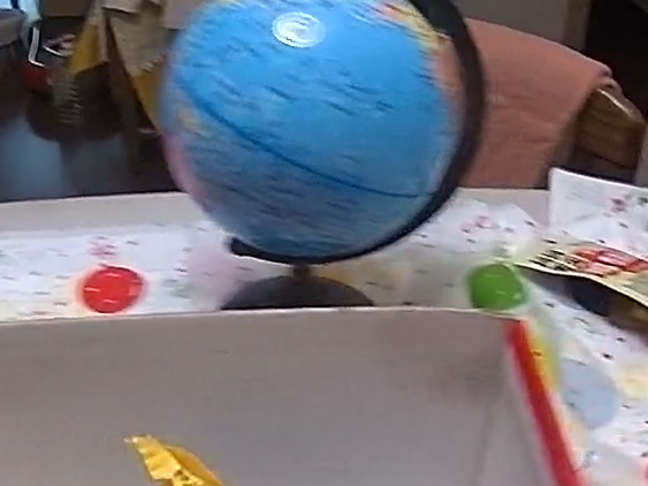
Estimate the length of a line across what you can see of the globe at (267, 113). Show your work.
True span ≈ 13.4 cm
Endpoints: (160, 113), (462, 113)
Span in the image = 462 − 160 = 302 px
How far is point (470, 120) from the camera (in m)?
0.377
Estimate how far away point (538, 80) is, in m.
0.740
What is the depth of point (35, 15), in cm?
315.0
